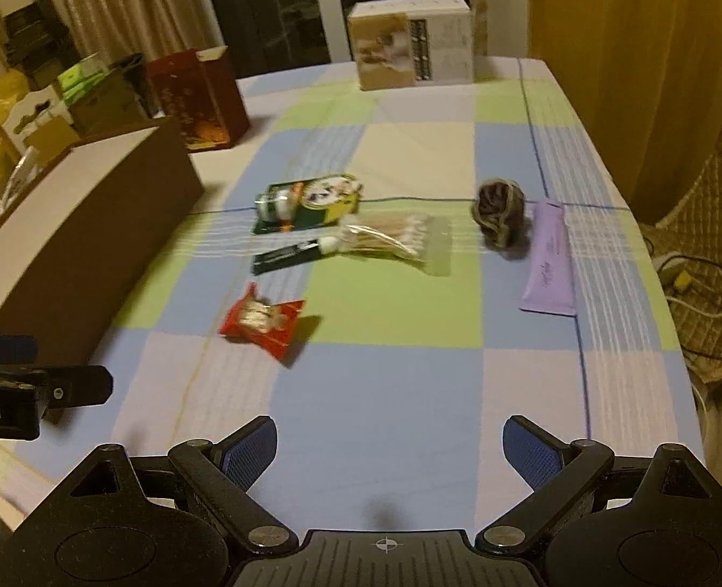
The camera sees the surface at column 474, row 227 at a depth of thirty-six centimetres.
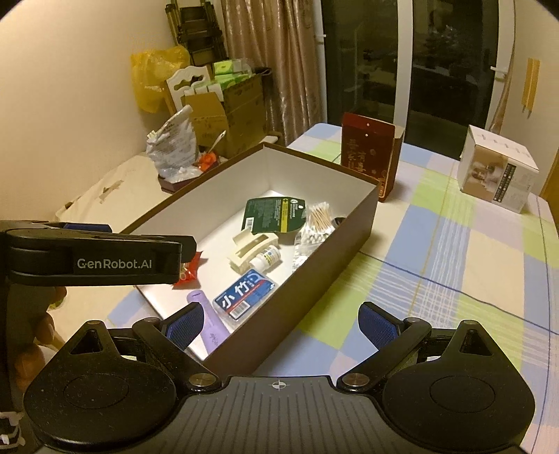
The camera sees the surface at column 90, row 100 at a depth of one hundred five centimetres.
